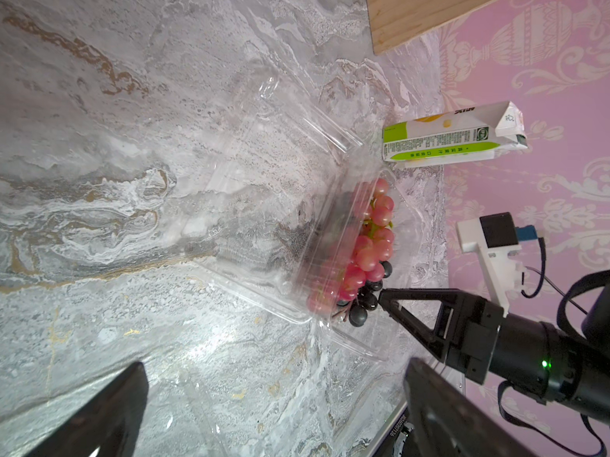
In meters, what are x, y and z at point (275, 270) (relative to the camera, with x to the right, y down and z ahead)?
(-0.031, 0.038, 0.256)

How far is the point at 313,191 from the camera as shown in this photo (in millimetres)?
287

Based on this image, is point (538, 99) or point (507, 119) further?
point (538, 99)

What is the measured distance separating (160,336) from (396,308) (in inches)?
9.45

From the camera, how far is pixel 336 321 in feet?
1.079

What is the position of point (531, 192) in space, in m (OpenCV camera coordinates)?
(0.404, -0.062, 0.521)

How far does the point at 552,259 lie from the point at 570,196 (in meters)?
0.110

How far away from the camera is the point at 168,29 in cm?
17.4

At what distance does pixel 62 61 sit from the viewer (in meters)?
0.134

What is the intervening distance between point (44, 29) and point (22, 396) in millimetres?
193

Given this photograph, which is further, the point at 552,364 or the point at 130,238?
the point at 552,364

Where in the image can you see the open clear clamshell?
(346, 337)

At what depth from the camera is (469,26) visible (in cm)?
51.3

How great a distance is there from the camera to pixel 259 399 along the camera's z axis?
252 mm

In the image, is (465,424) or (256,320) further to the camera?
(256,320)

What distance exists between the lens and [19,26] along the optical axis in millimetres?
121

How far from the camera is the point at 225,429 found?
227 millimetres

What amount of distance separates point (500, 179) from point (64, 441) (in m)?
0.663
